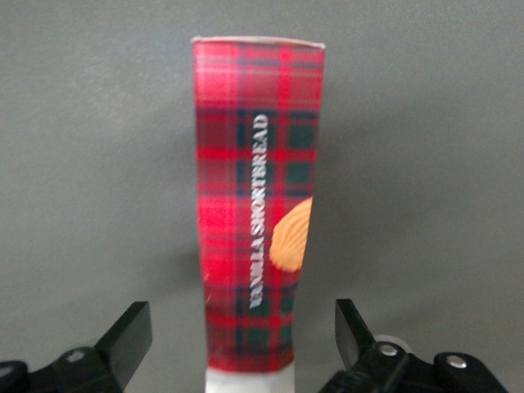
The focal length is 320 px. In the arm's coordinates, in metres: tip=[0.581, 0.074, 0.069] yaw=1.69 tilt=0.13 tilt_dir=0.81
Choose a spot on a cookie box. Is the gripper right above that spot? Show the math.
Cookie box: pixel (255, 237)
Going straight down, the gripper lands at: (240, 302)
Error right in the picture ≈ 0.006 m
Error up in the picture ≈ 0.052 m
Picture right, in the arm's axes = (cos(yaw), sin(yaw)) = (cos(1.69), sin(1.69)) = (-0.119, 0.993)
Picture up, in the arm's axes = (-sin(yaw), cos(yaw)) = (-0.993, -0.119)
Move = error right × picture right + error up × picture up = 0.006 × (-0.119, 0.993) + 0.052 × (-0.993, -0.119) = (-0.052, 0.000) m
New position = tip + move = (0.581, 0.074) + (-0.052, 0.000) = (0.529, 0.074) m
Length of the move = √((-0.052)² + 0.000²) = 0.052 m
Lined up (within 0.02 m)? 0.052 ≥ 0.02, so no
